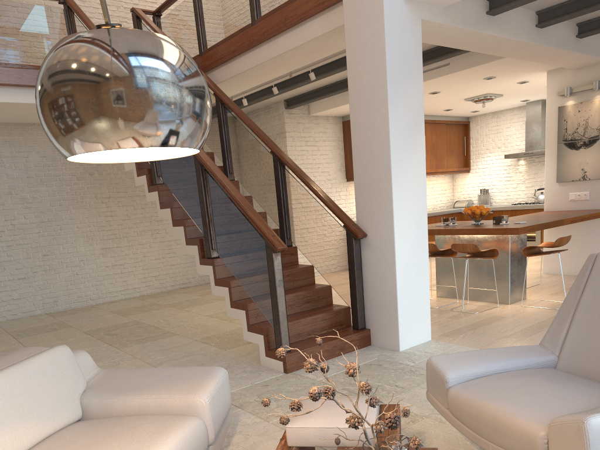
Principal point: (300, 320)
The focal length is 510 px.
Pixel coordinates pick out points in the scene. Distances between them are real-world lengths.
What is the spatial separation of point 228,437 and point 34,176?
6.52 m

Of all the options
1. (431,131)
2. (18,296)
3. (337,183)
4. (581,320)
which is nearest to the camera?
(581,320)

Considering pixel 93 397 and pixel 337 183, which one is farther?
pixel 337 183

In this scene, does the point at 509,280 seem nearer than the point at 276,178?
No

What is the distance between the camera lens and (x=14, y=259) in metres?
7.73

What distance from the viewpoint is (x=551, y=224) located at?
18.4 ft

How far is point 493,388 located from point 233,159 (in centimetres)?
441

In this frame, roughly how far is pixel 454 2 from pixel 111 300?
675 cm

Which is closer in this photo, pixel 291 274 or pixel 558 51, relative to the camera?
pixel 291 274

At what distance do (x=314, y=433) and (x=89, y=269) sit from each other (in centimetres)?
722

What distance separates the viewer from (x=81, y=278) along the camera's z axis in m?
8.36

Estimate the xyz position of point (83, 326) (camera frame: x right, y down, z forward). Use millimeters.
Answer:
(-2905, 86, 6854)

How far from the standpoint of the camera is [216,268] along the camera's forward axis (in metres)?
4.82

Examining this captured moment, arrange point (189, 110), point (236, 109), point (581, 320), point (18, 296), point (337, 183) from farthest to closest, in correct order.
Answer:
point (337, 183) > point (18, 296) > point (236, 109) > point (581, 320) > point (189, 110)

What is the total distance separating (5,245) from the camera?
301 inches

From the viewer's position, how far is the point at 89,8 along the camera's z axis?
7.94 meters

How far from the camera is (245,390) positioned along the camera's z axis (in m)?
3.93

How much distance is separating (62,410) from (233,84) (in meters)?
5.11

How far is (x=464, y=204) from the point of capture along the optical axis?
11.2 metres

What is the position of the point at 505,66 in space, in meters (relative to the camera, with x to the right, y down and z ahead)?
(2.62, -3.23, 6.51)

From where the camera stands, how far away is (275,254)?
4.07m

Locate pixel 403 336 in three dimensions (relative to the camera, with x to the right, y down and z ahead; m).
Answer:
(0.92, 0.15, 4.55)

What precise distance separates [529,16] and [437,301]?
3162 millimetres
